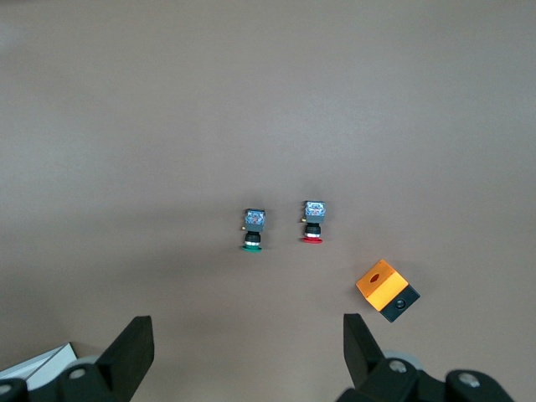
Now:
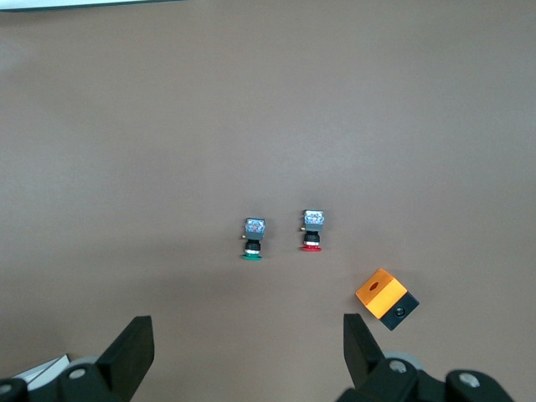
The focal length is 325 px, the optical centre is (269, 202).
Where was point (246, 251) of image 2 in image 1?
[246, 243]
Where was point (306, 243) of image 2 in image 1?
[306, 234]
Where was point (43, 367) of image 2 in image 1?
[47, 355]
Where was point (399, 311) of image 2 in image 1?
[399, 303]
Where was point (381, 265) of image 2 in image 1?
[382, 256]
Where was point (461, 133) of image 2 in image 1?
[470, 121]
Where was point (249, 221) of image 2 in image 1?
[249, 213]
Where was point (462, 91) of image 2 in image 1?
[472, 77]
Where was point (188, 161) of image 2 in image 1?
[185, 150]
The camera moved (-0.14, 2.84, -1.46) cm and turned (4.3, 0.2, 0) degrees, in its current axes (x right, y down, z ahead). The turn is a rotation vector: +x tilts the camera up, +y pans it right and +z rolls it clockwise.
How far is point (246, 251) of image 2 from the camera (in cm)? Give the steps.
In image 1: (246, 243)
Lens distortion: small
Corrected for the turn = (246, 243) rotated by (-4.3, -0.2, 0) degrees = (245, 268)
Shift in y = 268 - 251 = 17 px
Pixels from centre = 268 - 202 = 66 px
Depth = (focal length * move down - pixels from centre * move ahead) / shift = (325 * 2.84 - 66 * (-1.46)) / 17 = (923 - (-96.36)) / 17 = 1019.36 / 17 = 60.0 cm
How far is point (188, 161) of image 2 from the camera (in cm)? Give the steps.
In image 1: (185, 150)
Lens distortion: small
Corrected for the turn = (185, 150) rotated by (-4.3, -0.2, 0) degrees = (185, 175)
Shift in y = 175 - 161 = 14 px
Pixels from centre = 175 - 202 = -27 px
Depth = (focal length * move down - pixels from centre * move ahead) / shift = (325 * 2.84 - (-27) * (-1.46)) / 14 = (923 - 39.42) / 14 = 883.58 / 14 = 63.1 cm
